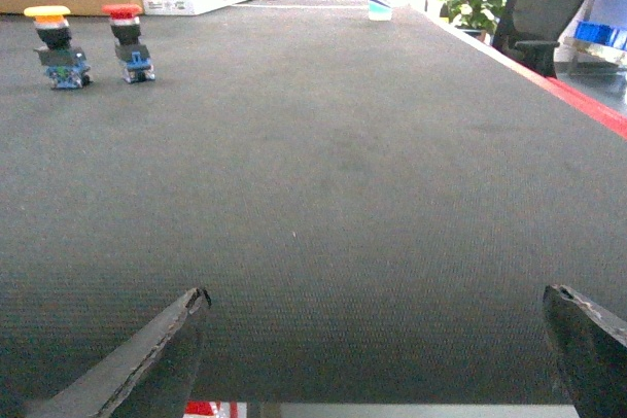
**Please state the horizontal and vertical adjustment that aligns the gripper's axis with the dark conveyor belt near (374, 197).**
1.2 centimetres right, 4.9 centimetres down

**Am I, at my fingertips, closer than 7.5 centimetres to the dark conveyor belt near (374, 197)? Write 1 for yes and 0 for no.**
0

